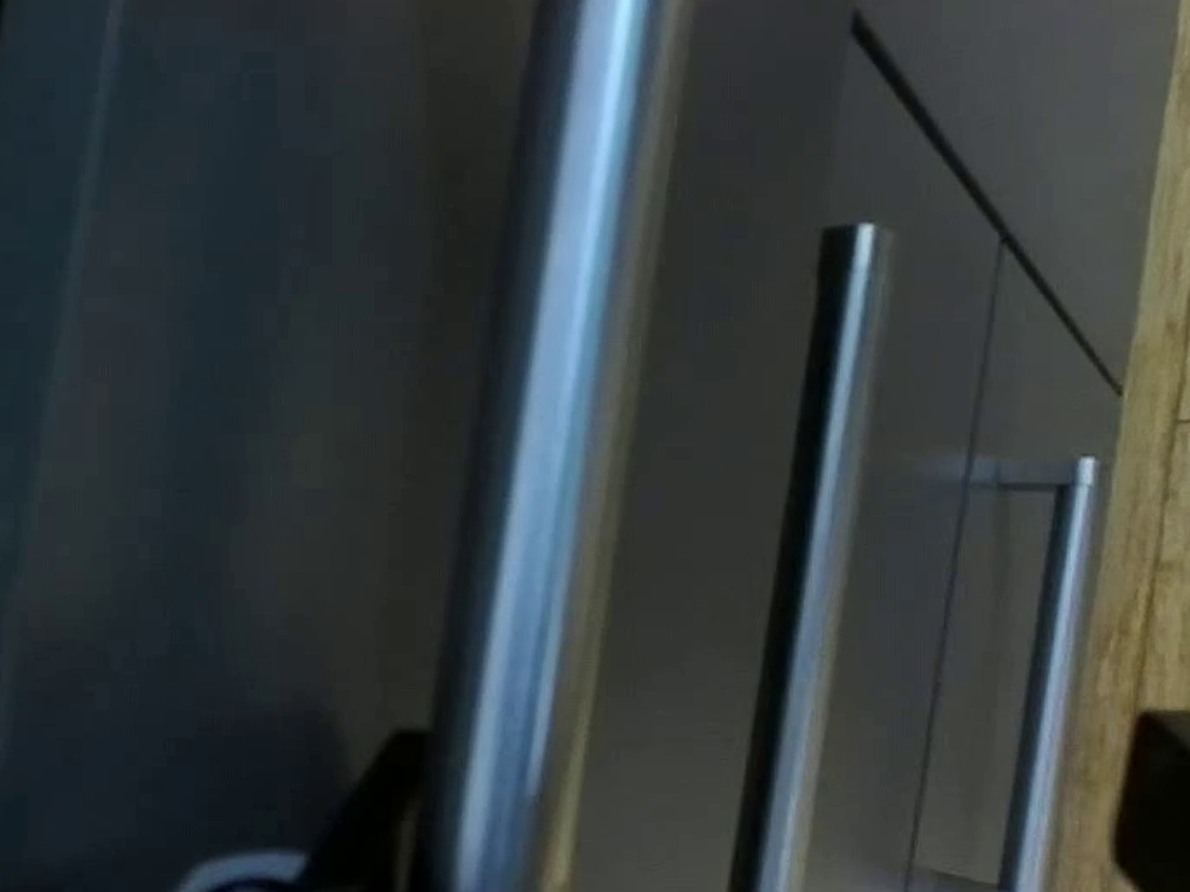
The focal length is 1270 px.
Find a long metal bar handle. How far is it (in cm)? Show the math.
Position in the image: (543, 511)
Edge pixels: (476, 466), (619, 486)
Apparent span = √((619 - 476)² + (486 - 466)²) = 144 px
Actual span ≈ 1.5 cm
Depth = focal length × actual span / apparent span = 1270 × 1.5 / 144 = 13.2 cm
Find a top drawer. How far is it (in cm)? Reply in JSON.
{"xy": [232, 421], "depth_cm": 15.2}
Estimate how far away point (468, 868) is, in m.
0.131
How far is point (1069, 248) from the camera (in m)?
0.540
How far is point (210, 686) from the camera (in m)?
0.153
